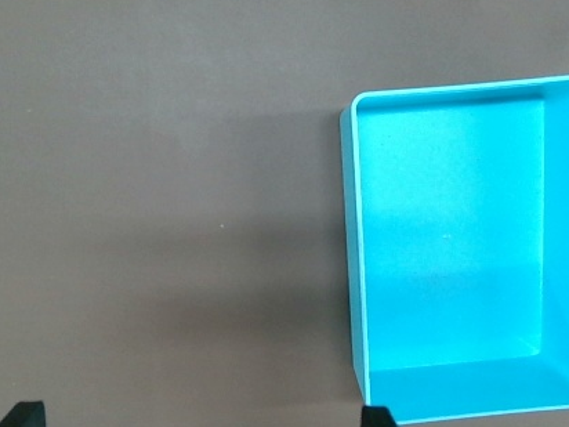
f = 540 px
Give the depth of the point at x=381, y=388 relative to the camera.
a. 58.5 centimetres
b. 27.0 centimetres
a
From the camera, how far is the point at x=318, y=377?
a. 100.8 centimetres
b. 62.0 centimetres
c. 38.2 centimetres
b
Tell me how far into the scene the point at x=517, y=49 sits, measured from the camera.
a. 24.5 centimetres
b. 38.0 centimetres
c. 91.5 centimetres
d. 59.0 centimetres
d
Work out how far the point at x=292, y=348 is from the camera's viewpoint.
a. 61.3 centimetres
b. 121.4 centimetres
a
